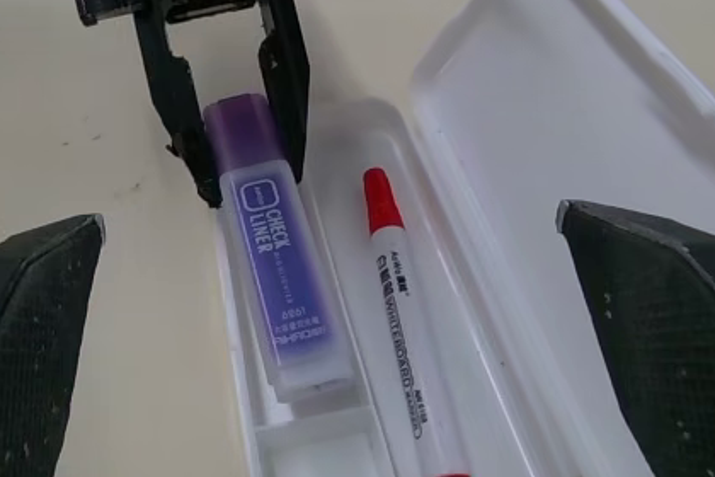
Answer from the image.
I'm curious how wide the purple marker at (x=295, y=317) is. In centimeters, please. 2.7 centimeters
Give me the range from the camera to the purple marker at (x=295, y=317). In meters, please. 0.217 meters
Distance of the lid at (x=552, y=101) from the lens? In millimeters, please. 224 millimeters
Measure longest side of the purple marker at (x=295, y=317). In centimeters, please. 10.7 centimeters
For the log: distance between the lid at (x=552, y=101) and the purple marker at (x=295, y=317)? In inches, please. 4.4 inches
